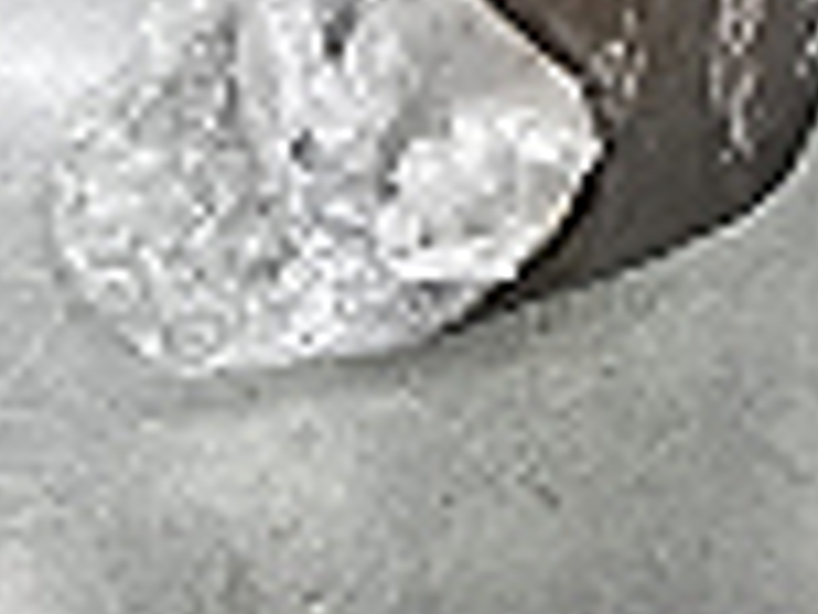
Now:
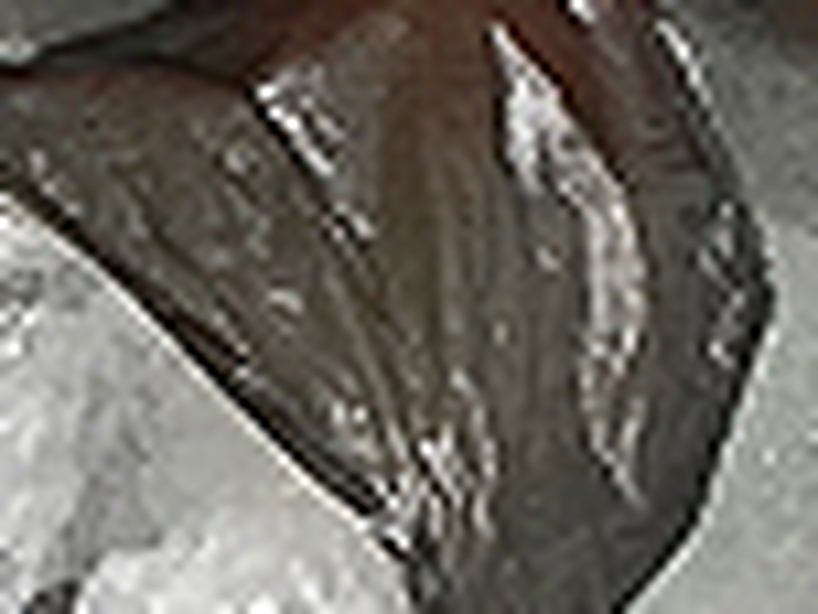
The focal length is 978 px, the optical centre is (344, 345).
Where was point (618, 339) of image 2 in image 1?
[739, 30]
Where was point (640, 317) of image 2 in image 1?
[757, 18]
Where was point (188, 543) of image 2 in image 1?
[474, 103]
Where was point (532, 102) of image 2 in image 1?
out of view
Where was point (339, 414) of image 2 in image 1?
[561, 25]
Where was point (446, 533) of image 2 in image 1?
[611, 89]
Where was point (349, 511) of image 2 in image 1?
[562, 77]
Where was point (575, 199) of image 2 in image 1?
out of view
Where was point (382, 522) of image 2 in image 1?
[579, 76]
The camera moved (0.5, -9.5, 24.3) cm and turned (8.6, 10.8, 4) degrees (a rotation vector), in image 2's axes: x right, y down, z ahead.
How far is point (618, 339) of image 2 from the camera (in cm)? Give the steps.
Same point in image 1: (739, 30)
Lens distortion: small
Corrected for the turn = (739, 30) rotated by (-8.6, -10.8, -4) degrees = (512, 180)
Disparity in y = 180 - 339 = -159 px
Pixels from centre = 180 - 345 = -165 px
Depth = (focal length × move down - pixels from centre × move ahead) / disparity = (978 × (-9.5) - (-165) × 24.3) / (-159) = (-9291 - (-4009.5)) / (-159) = -5281.5 / (-159) = 33.2 cm
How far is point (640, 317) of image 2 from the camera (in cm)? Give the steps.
Same point in image 1: (757, 18)
Lens distortion: small
Corrected for the turn = (757, 18) rotated by (-8.6, -10.8, -4) degrees = (526, 169)
Disparity in y = 169 - 317 = -148 px
Pixels from centre = 169 - 345 = -176 px
Depth = (focal length × move down - pixels from centre × move ahead) / disparity = (978 × (-9.5) - (-176) × 24.3) / (-148) = (-9291 - (-4276.8)) / (-148) = -5014.2 / (-148) = 33.9 cm
